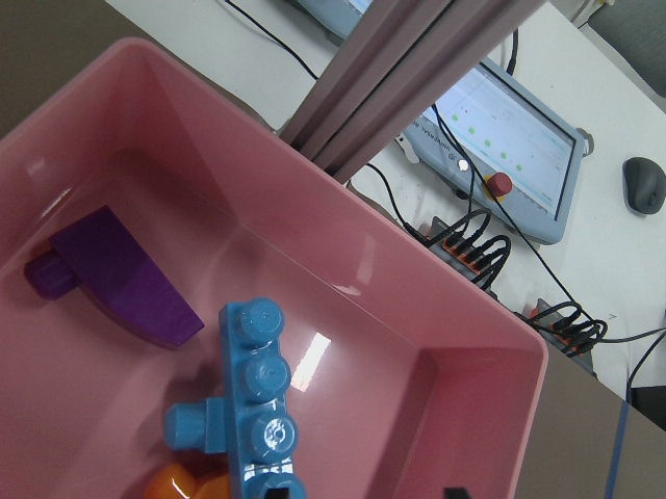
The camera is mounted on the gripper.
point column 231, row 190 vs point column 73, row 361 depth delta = 4.8 cm
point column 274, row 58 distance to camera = 56.6 cm
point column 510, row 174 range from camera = 63.9 cm
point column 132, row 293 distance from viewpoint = 28.5 cm
